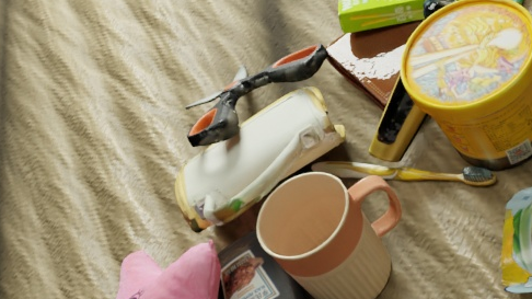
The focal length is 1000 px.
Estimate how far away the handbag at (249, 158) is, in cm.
91.5
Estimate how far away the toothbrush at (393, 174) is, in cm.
92.7
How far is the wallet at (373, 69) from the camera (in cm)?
100.0
